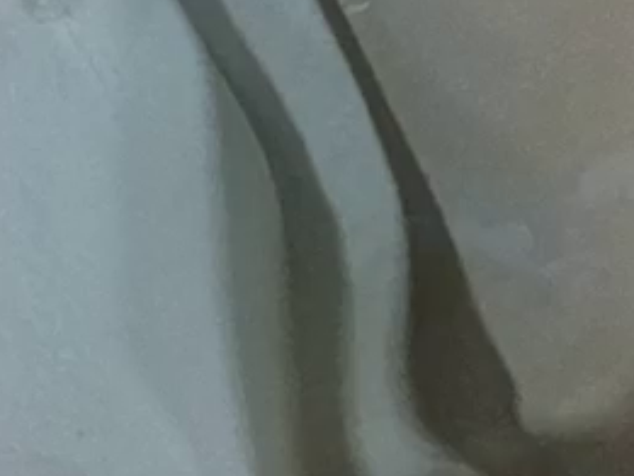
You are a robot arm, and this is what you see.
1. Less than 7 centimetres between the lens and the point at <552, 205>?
No
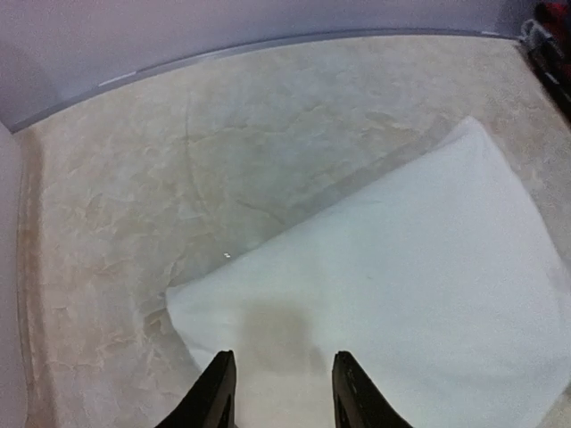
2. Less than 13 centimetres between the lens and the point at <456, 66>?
No
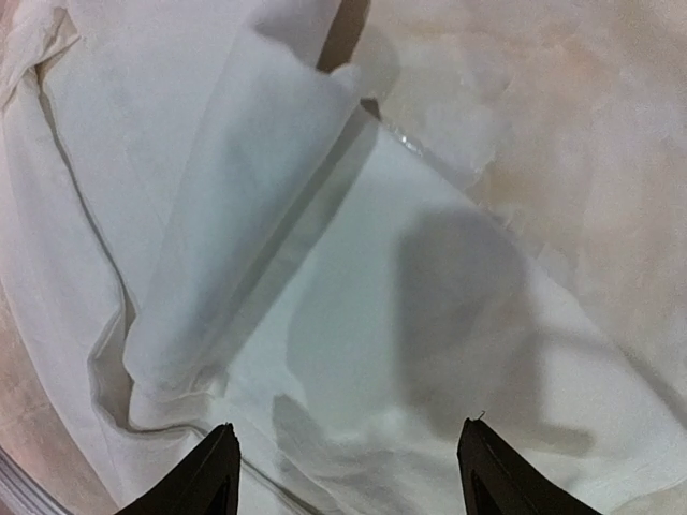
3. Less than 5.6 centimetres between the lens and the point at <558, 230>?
No
